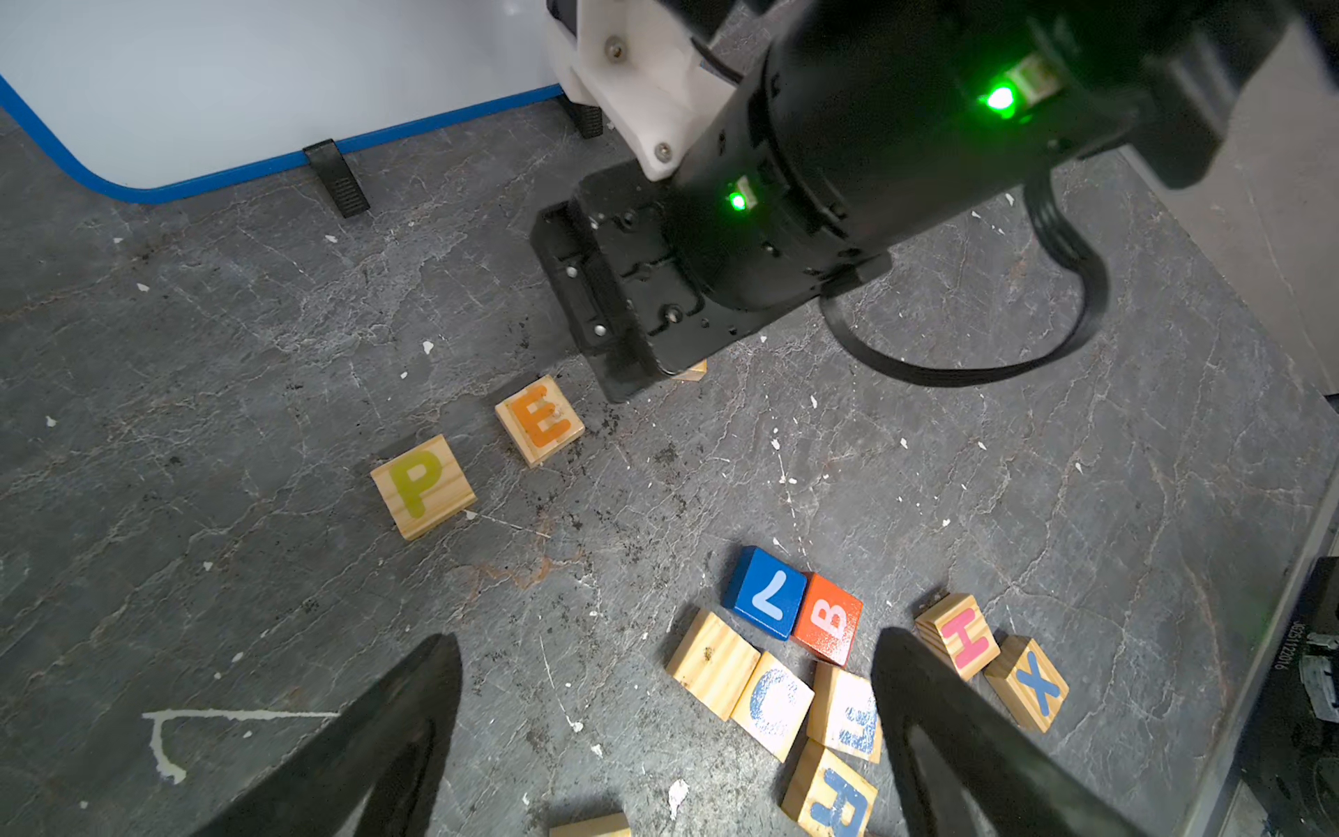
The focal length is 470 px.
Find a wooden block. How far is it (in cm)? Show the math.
Position in the image: (425, 489)
Edge pixels: (405, 453), (441, 521)
Size in the image = √((441 - 405)² + (521 - 453)²) = 77 px
True size ≈ 3.1 cm
Depth = focal length · true size / size in the image = 470 · 3.1 / 77 = 18.9 cm
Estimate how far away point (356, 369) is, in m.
0.21
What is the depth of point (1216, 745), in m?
0.27
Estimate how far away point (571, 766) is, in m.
0.19
